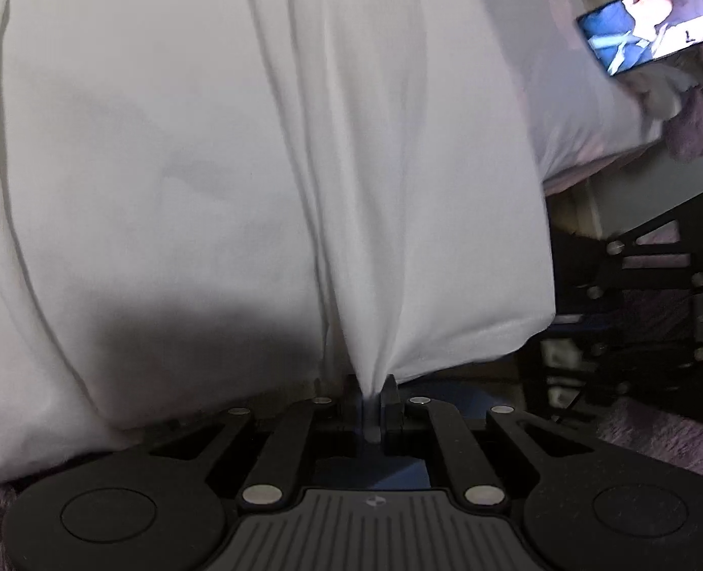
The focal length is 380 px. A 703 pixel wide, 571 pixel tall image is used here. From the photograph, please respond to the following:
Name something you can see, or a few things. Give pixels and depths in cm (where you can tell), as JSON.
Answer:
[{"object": "white garment", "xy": [221, 159], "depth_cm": 10.9}, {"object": "lit screen", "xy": [651, 26]}]

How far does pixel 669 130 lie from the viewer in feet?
1.412

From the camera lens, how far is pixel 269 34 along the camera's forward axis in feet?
0.352

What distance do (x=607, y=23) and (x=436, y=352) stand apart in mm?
376

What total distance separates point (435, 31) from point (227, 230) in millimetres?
126

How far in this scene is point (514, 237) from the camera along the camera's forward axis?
0.152 meters

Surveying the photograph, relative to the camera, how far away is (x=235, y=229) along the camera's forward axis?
112mm

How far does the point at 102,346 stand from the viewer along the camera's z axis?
0.094 metres

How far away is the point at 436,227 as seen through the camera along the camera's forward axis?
137 mm

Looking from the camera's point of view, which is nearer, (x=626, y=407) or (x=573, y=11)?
(x=626, y=407)

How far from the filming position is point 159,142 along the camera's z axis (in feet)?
0.324

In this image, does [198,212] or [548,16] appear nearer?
[198,212]

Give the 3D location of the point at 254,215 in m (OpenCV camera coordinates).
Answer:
(-0.030, -0.022, 0.115)

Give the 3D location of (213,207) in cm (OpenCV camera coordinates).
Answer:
(-4.2, -2.4, 10.9)

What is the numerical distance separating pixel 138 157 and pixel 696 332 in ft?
0.742

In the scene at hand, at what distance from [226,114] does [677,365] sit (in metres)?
0.212

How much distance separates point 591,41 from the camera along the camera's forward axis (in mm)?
262

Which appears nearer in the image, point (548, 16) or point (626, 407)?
point (626, 407)
